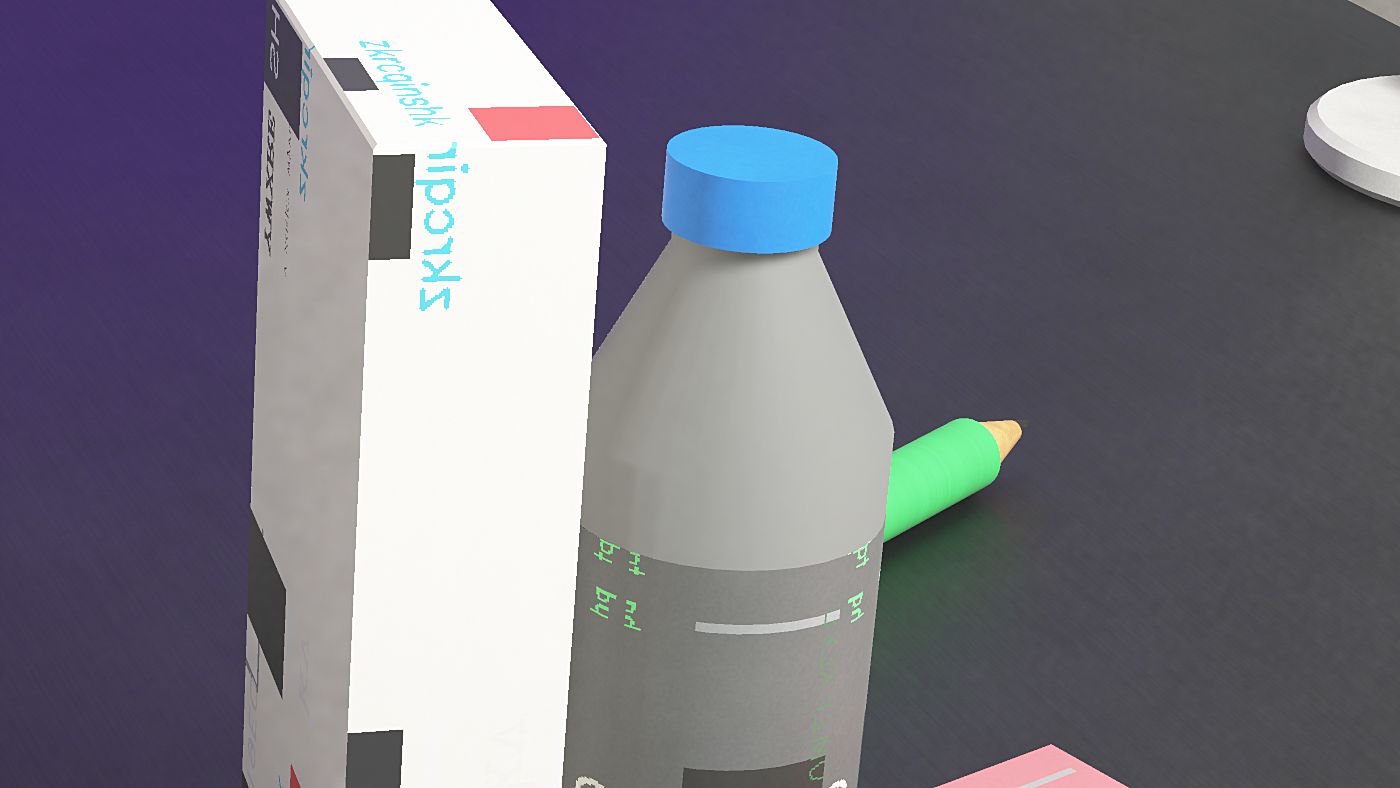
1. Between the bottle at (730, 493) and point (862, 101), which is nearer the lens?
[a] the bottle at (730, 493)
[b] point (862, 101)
a
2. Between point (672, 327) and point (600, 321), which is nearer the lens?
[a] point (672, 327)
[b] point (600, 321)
a
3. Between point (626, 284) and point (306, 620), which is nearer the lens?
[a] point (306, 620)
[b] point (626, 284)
a
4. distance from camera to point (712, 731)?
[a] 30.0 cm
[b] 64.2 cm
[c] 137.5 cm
b
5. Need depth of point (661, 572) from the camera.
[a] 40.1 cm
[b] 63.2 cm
b
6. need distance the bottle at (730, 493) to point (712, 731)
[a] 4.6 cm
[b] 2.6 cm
a
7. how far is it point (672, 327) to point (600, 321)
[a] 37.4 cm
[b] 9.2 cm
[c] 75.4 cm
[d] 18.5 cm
a
